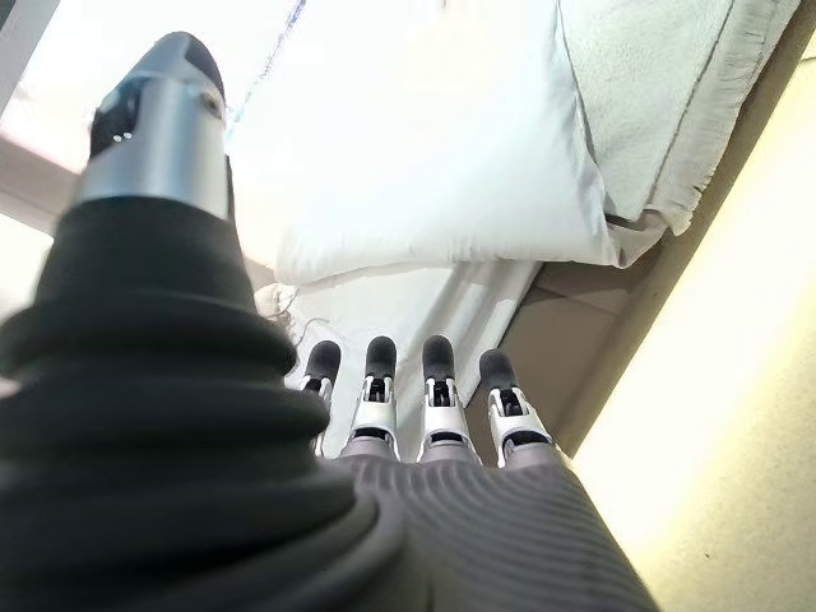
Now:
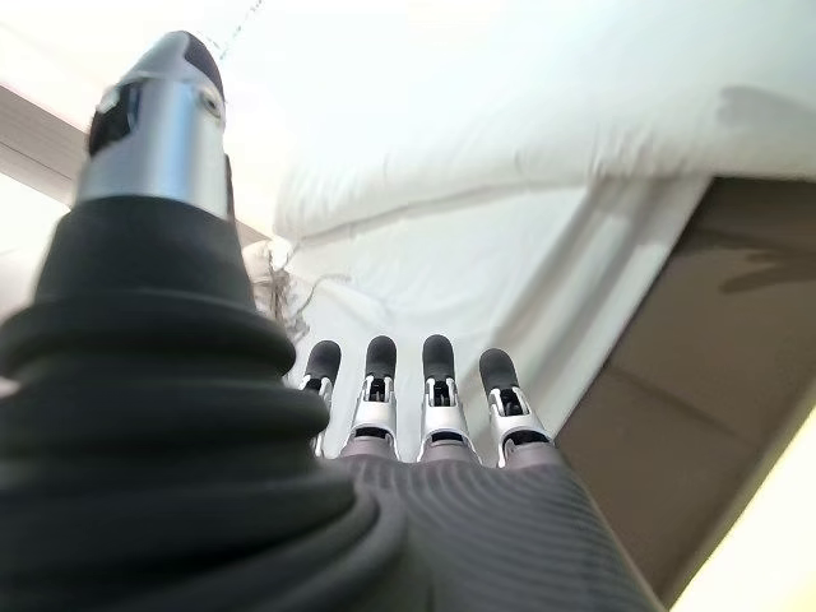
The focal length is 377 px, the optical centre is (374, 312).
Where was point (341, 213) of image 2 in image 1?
[321, 270]
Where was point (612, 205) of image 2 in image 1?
[473, 277]
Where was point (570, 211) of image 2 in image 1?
[445, 282]
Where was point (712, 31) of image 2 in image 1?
[507, 176]
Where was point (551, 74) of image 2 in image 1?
[430, 193]
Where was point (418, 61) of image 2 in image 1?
[368, 162]
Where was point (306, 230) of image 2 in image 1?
[300, 281]
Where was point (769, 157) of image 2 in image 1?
[540, 254]
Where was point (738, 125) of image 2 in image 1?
[518, 236]
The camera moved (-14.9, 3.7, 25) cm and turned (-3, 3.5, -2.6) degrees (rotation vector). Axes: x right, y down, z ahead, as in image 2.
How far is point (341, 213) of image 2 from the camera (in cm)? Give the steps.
In image 1: (321, 270)
Lens distortion: small
With the camera's turn undone = (321, 270) rotated by (3, -3.5, 2.6) degrees = (299, 246)
Parallax in x = 299 - 341 = -42 px
Pixels from centre = 299 - 374 = -75 px
Depth = (focal length * move right - pixels from centre * move ahead) / parallax = (377 * (-14.9) - (-75) * 25) / (-42) = (-5617.3 - (-1875)) / (-42) = -3742.3 / (-42) = 89.1 cm
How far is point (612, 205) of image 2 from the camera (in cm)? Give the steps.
In image 1: (473, 277)
Lens distortion: small
With the camera's turn undone = (473, 277) rotated by (3, -3.5, 2.6) degrees = (451, 262)
Parallax in x = 451 - 612 = -161 px
Pixels from centre = 451 - 374 = 77 px
Depth = (focal length * move right - pixels from centre * move ahead) / parallax = (377 * (-14.9) - 77 * 25) / (-161) = (-5617.3 - 1925) / (-161) = -7542.3 / (-161) = 46.8 cm
